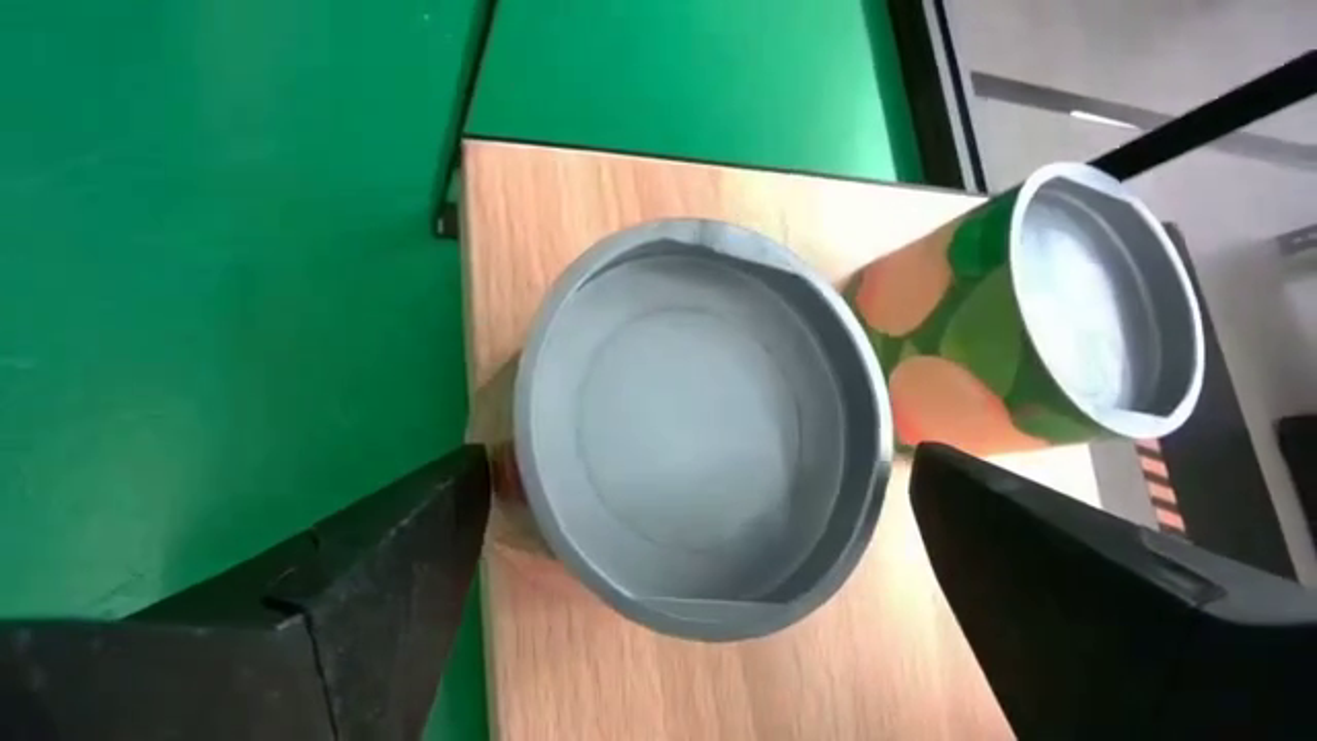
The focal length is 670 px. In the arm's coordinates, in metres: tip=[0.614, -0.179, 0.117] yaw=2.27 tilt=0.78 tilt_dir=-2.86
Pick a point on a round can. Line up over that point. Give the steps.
Round can: pixel (692, 462)
Spot straight below the gripper: (719, 482)
Offset right in the picture ≈ -0.009 m
Offset up in the picture ≈ 0.001 m
Picture right, in the arm's axes = (cos(yaw), sin(yaw)) = (cos(2.27), sin(2.27)) = (-0.644, 0.765)
Picture up, in the arm's axes = (-sin(yaw), cos(yaw)) = (-0.765, -0.644)
Move = offset right × picture right + offset up × picture up = -0.009 × (-0.644, 0.765) + 0.001 × (-0.765, -0.644) = (0.005, -0.008) m
Goal = tip + move = (0.614, -0.179) + (0.005, -0.008) = (0.619, -0.187) m
Length of the move = √(0.005² + (-0.008)²) = 0.009 m
Lined up before the move (within 0.02 m)? 0.009 < 0.02, so yes
